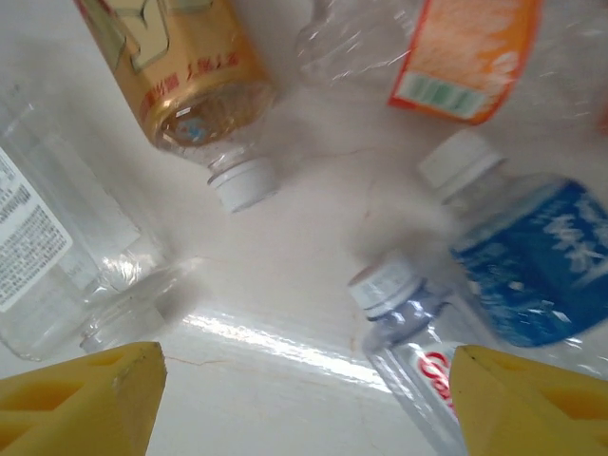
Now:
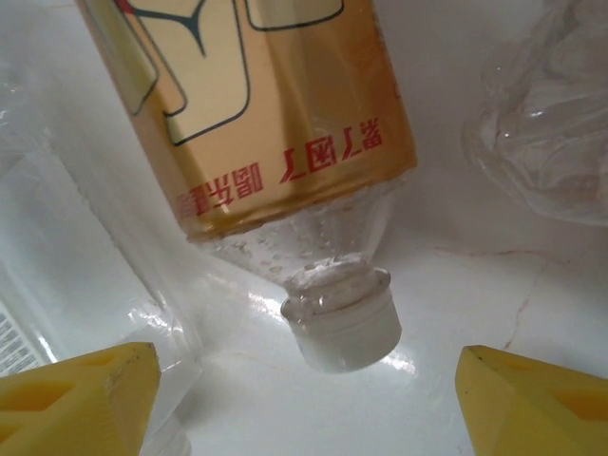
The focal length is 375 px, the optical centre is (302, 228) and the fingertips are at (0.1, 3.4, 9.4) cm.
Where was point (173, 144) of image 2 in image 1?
[135, 73]
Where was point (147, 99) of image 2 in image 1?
[121, 53]
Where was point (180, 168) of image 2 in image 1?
[139, 85]
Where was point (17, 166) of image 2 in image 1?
[40, 144]
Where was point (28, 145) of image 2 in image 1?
[46, 131]
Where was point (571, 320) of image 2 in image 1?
[401, 193]
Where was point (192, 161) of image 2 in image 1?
[145, 78]
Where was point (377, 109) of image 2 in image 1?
[234, 46]
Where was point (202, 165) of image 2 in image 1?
[150, 78]
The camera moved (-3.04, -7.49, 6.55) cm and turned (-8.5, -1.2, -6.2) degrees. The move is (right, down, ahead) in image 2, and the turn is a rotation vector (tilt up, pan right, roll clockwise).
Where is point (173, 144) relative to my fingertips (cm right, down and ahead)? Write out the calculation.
In image 1: (135, 73)
Lens distortion: small
With the camera's turn undone = (135, 73) rotated by (8.5, 1.2, 6.2) degrees = (153, -14)
Shift in y = -14 - 144 = -158 px
Pixels from centre = -14 - 228 = -242 px
Depth = (focal length * move down - pixels from centre * move ahead) / shift = (375 * (-7.49) - (-242) * 6.55) / (-158) = (-2808.75 - (-1585.1)) / (-158) = -1223.65 / (-158) = 7.7 cm
Right of the camera = (x - centre x) * depth / focal length = (173 - 302) * 7.7 / 375 = -2.6 cm
Down from the camera = (y - centre y) * depth / focal length = (144 - 228) * 7.7 / 375 = -1.7 cm
Offset = (right, down, depth) - fingertips = (-2.6, -1.7, 7.7) - (0.1, 3.4, 9.4) = (-2.7, -5.1, -1.7) cm
Would the fingertips close on that exact spot? no
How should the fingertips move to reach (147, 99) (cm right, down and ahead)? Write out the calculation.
In image 1: (121, 53)
Lens distortion: small
With the camera's turn undone = (121, 53) rotated by (8.5, 1.2, 6.2) degrees = (139, -39)
Shift in y = -39 - 99 = -138 px
Pixels from centre = -39 - 228 = -267 px
Depth = (focal length * move down - pixels from centre * move ahead) / shift = (375 * (-7.49) - (-267) * 6.55) / (-138) = (-2808.75 - (-1748.85)) / (-138) = -1059.9 / (-138) = 7.7 cm
Right of the camera = (x - centre x) * depth / focal length = (147 - 302) * 7.7 / 375 = -3.2 cm
Down from the camera = (y - centre y) * depth / focal length = (99 - 228) * 7.7 / 375 = -2.6 cm
Offset = (right, down, depth) - fingertips = (-3.2, -2.6, 7.7) - (0.1, 3.4, 9.4) = (-3.3, -6.0, -1.7) cm
Would the fingertips close on that exact spot? no
